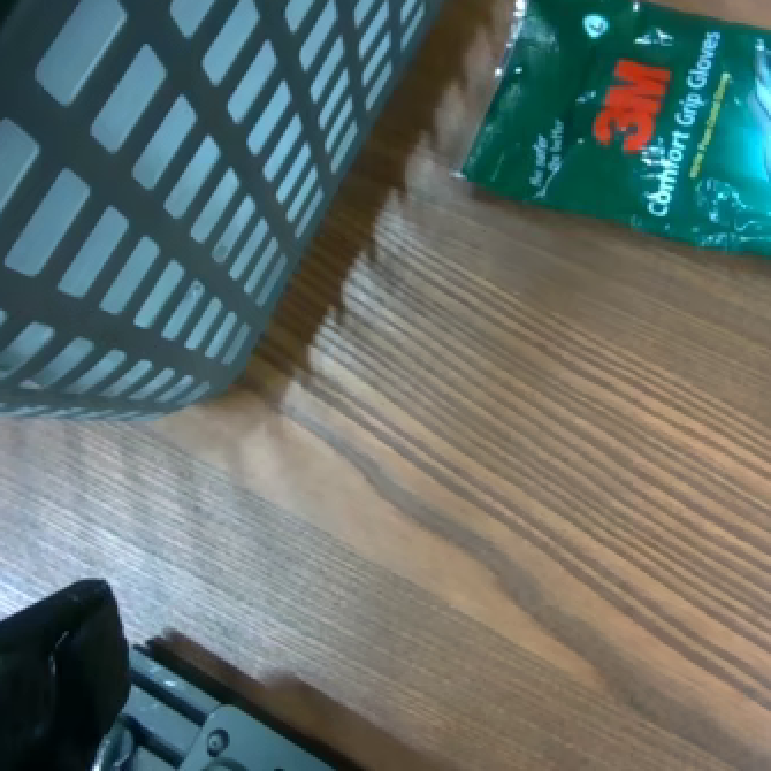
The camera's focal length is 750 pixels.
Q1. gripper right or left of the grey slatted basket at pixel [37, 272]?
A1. Right

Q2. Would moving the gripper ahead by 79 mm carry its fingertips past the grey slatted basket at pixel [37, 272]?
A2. Nope

